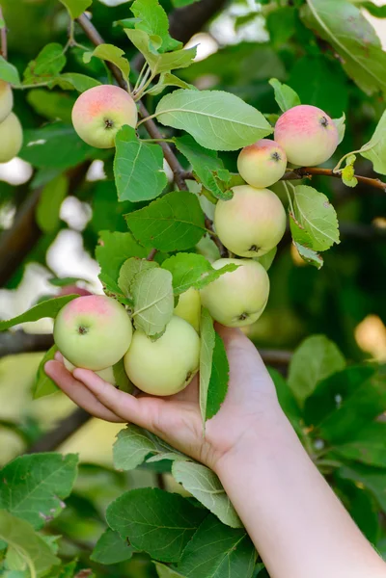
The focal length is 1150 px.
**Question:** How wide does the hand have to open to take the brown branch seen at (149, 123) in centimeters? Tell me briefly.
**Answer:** 0.7 centimeters wide.

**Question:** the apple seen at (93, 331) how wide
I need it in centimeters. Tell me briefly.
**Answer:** 5.1 centimeters or so.

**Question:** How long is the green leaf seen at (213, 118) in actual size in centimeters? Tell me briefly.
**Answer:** Around 7.5 centimeters, longest side.

